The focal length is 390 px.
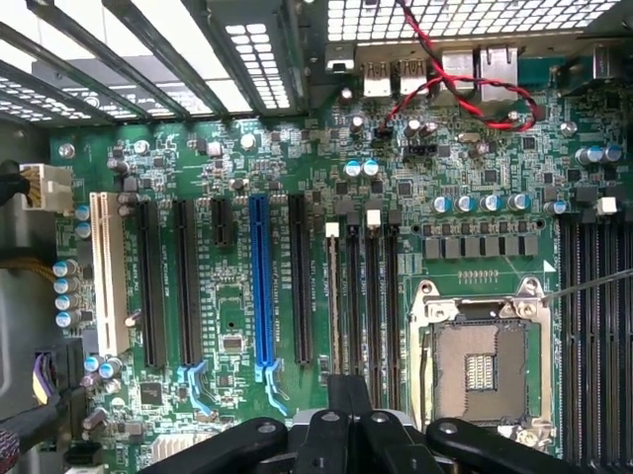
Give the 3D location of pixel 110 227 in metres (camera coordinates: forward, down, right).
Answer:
(0.200, -0.007, -0.106)

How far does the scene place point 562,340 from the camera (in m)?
0.209

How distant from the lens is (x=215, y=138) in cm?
21.1

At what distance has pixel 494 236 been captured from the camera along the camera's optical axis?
0.677ft

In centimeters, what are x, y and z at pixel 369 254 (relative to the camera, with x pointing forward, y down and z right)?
(20.8, 0.7, 2.9)

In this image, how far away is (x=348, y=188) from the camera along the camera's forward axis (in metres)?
0.210

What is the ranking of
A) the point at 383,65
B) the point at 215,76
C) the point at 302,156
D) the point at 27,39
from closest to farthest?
the point at 27,39 < the point at 215,76 < the point at 383,65 < the point at 302,156

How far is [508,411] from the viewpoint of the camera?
0.210 meters

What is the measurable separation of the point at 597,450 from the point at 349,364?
143mm

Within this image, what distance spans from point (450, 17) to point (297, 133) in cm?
9.1

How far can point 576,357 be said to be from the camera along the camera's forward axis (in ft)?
0.675

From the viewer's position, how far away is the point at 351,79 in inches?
7.96

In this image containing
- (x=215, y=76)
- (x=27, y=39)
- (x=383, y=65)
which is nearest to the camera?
(x=27, y=39)

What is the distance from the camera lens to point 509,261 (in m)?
0.209

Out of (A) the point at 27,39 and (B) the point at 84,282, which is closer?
(A) the point at 27,39

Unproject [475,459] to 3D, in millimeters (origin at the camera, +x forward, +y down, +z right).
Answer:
(85, 48, 35)

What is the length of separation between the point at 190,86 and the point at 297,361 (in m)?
0.144

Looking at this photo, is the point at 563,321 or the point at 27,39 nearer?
the point at 27,39

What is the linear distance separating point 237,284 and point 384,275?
0.080 metres

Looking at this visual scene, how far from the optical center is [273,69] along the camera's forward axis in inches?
5.81

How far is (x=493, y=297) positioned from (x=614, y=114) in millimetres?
117

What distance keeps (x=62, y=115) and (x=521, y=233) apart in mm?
245

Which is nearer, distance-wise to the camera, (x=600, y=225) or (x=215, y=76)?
(x=215, y=76)
